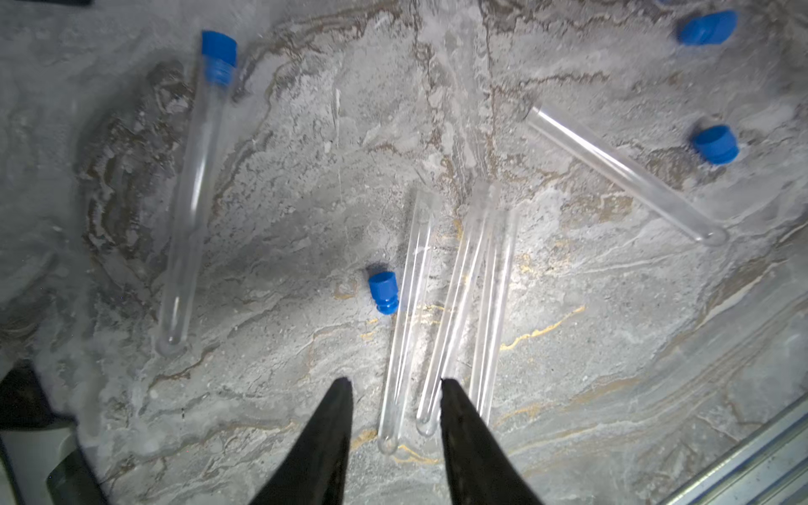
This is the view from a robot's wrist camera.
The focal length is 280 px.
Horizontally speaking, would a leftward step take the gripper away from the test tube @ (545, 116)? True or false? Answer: true
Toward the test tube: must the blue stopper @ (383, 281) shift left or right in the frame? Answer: right
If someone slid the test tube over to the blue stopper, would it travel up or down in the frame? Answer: down
